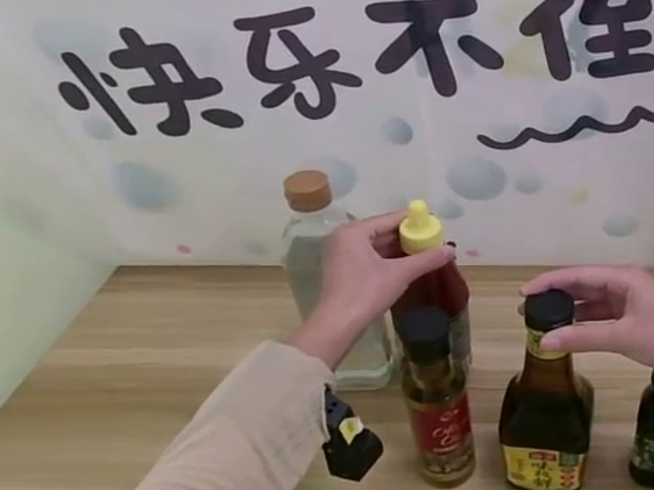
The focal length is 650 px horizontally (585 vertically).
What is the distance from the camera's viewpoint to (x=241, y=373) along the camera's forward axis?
0.379 m

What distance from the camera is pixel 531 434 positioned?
0.447 m

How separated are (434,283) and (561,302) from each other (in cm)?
13.5

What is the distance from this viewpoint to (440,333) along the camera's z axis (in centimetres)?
41.3

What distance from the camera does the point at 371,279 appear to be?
1.444 ft

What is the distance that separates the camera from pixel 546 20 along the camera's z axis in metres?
0.486

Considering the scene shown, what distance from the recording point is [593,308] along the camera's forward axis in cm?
41.5

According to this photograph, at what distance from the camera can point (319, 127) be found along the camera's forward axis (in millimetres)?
633

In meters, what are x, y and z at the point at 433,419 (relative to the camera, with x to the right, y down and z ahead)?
(0.074, 0.137, 0.470)

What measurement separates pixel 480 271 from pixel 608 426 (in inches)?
10.87

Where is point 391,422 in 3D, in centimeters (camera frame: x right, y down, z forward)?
(5.8, 17.5, 60.4)

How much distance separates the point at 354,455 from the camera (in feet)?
1.372

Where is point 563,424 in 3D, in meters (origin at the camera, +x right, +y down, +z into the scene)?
(0.160, 0.139, 0.437)

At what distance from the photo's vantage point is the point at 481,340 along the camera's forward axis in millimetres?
758
